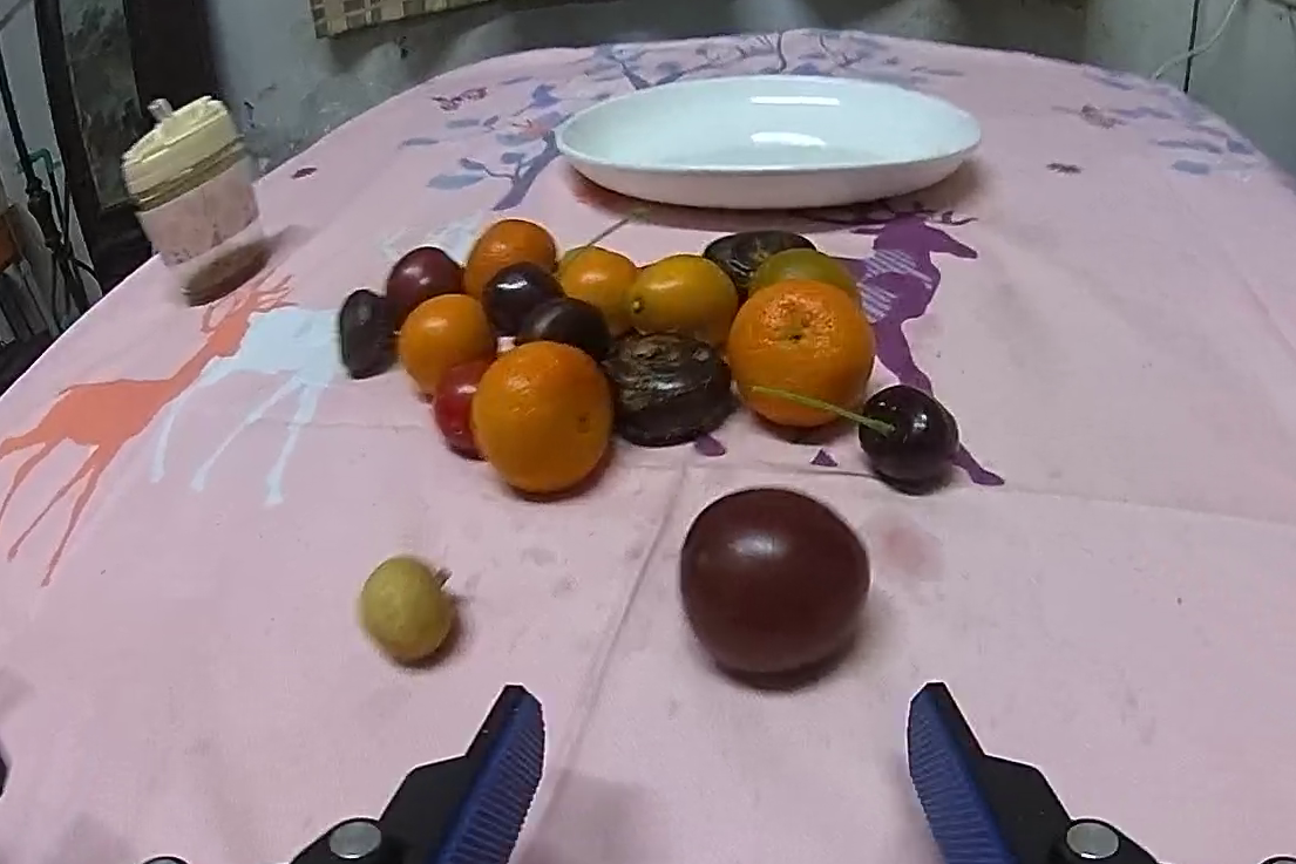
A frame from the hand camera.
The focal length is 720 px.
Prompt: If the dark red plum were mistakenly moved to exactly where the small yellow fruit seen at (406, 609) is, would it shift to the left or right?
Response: left

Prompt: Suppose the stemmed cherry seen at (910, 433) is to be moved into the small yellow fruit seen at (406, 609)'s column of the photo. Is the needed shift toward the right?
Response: no

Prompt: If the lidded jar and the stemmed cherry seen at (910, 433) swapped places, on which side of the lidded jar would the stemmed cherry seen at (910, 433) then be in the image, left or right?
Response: left

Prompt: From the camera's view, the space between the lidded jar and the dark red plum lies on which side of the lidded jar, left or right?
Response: right

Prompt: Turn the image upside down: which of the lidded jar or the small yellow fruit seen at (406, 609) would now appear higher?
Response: the small yellow fruit

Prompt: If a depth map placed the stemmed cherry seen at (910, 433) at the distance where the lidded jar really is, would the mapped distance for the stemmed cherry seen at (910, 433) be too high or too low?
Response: too high

